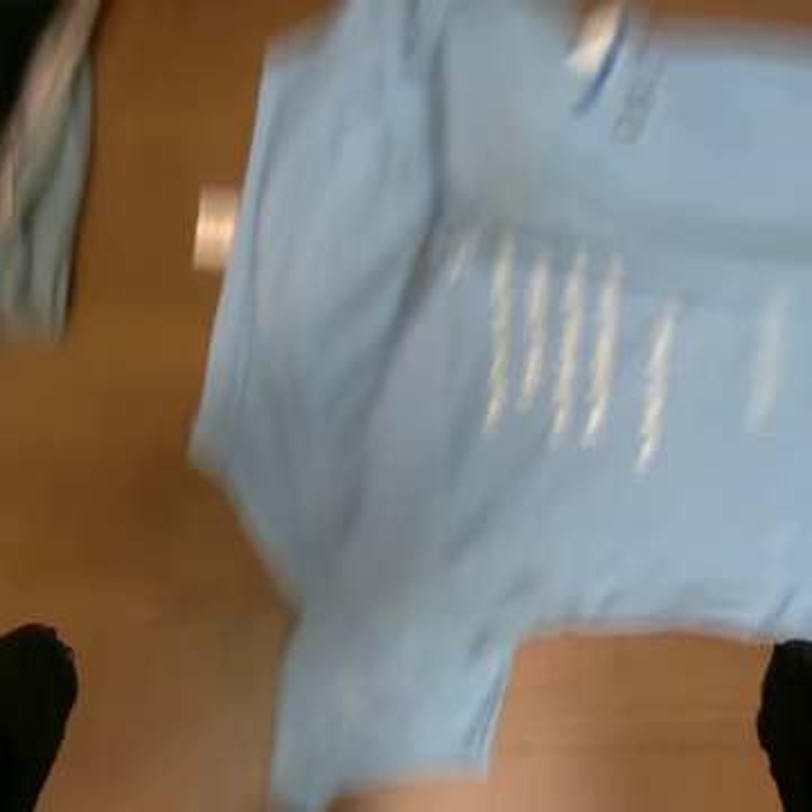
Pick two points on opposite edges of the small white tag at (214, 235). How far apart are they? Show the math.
True size: about 4.7 cm
Edge pixels: (210, 269), (221, 188)
Apparent size = sqrt((221 - 210)^2 + (269 - 188)^2) = 82 px
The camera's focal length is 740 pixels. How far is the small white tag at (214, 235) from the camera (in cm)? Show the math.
Distance = focal length * true size / apparent size = 740 * 4.7 / 82 = 42.4 cm
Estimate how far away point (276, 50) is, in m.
0.420
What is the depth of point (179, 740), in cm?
42.6
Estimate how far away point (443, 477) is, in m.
0.425
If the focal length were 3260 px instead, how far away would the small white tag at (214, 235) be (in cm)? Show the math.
Distance = focal length * true size / apparent size = 3260 * 4.7 / 82 = 186.9 cm
